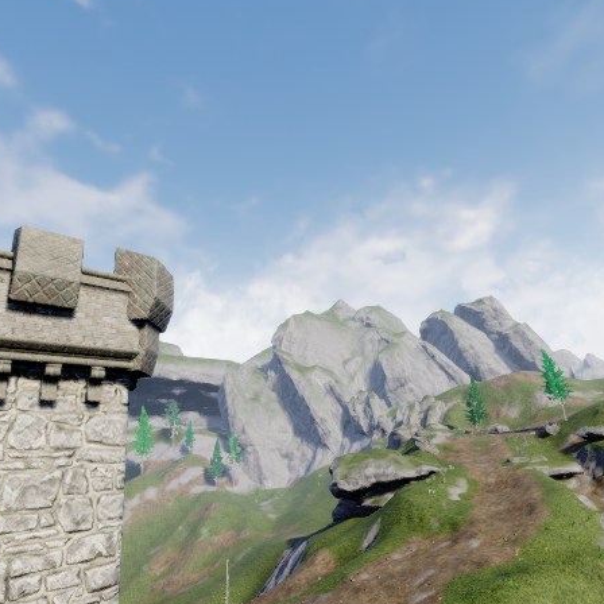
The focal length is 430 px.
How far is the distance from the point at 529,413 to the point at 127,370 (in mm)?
82113

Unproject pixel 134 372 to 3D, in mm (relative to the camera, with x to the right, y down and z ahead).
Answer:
(-4485, 1920, 11551)

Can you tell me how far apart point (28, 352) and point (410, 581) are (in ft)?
94.9

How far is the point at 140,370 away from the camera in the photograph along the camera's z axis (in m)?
11.5

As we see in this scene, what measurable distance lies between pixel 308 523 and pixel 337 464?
24193mm

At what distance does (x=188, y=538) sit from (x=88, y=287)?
82.4 m

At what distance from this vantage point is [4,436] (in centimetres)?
947

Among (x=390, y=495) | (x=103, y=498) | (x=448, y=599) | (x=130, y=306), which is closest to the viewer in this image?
(x=103, y=498)

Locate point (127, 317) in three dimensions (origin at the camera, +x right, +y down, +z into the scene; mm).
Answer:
(-4703, 446, 11673)

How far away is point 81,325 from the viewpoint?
35.6ft

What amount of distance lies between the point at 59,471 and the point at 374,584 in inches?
1081

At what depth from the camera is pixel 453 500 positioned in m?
40.6

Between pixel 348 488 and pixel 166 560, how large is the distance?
44.1 m

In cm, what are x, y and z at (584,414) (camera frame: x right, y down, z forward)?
(3887, 1562, 5870)

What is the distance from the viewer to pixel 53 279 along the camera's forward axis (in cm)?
1030

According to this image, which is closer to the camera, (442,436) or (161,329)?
(161,329)

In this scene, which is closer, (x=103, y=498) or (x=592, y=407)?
(x=103, y=498)

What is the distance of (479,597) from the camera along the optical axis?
77.8 ft

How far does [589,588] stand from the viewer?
2304cm

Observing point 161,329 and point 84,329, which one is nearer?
point 84,329

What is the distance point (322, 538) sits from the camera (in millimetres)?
48842

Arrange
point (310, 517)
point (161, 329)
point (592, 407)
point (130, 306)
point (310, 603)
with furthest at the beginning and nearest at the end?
point (310, 517), point (592, 407), point (310, 603), point (161, 329), point (130, 306)

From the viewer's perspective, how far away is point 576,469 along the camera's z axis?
4577 centimetres
